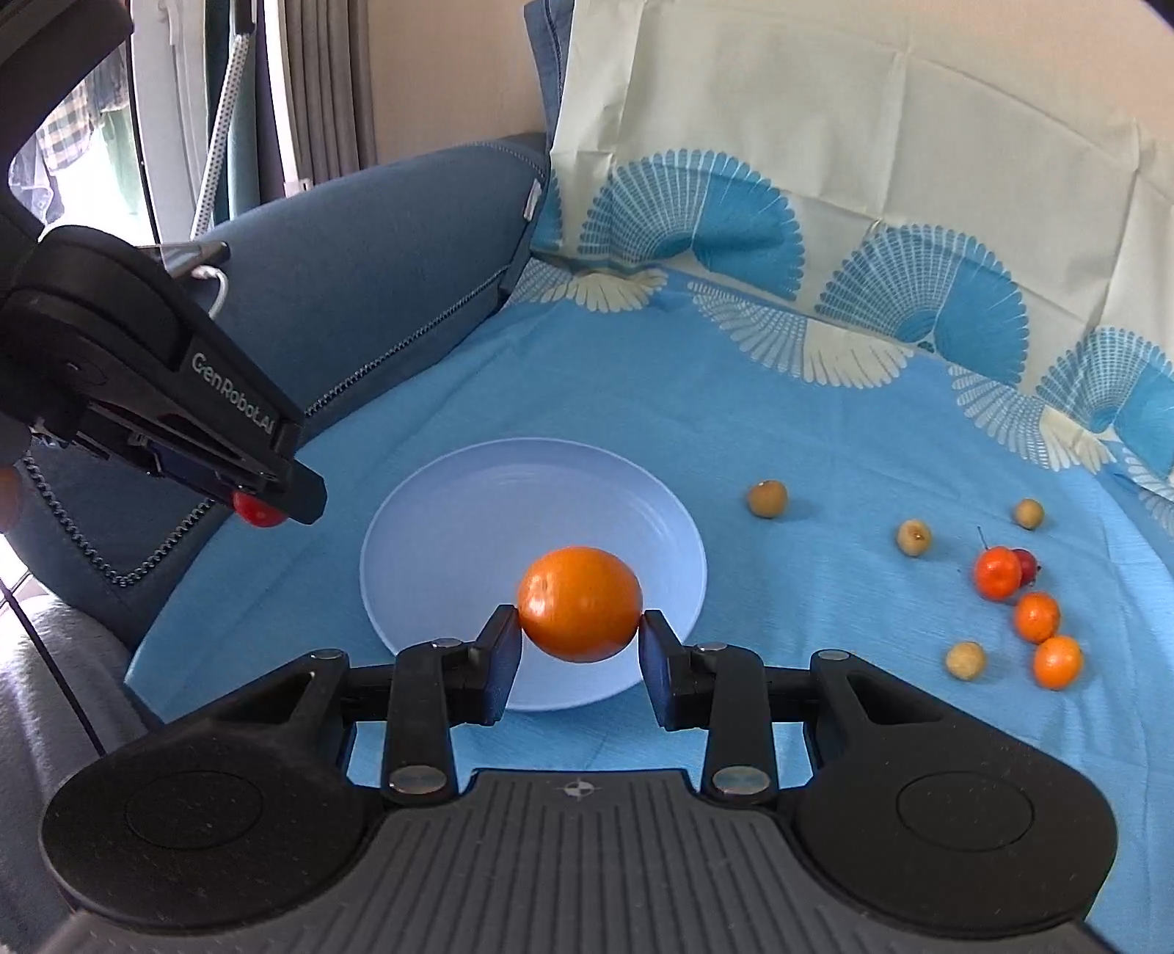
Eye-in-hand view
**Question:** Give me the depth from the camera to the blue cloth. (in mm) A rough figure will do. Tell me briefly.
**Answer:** 445 millimetres from the camera.

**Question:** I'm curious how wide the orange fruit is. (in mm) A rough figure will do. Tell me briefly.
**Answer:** 30 millimetres, roughly.

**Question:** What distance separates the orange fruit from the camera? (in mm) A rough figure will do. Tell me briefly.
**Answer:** The camera is 123 millimetres from the orange fruit.

